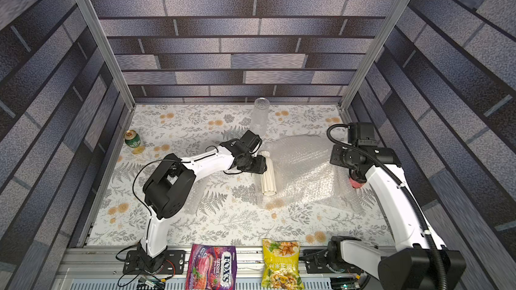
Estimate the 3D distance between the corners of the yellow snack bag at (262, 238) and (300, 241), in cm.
12.9
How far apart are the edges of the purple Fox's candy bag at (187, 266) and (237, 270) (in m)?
0.164
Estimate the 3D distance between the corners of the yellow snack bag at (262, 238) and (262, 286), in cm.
13.7
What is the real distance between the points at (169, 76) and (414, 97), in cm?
103.5
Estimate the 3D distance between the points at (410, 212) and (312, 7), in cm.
78.4
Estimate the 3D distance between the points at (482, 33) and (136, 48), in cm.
117.0
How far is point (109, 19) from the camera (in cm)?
90.6
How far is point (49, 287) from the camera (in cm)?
70.5
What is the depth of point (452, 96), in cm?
66.1
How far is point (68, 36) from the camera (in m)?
0.782
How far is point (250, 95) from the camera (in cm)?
124.0
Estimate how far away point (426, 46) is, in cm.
74.9
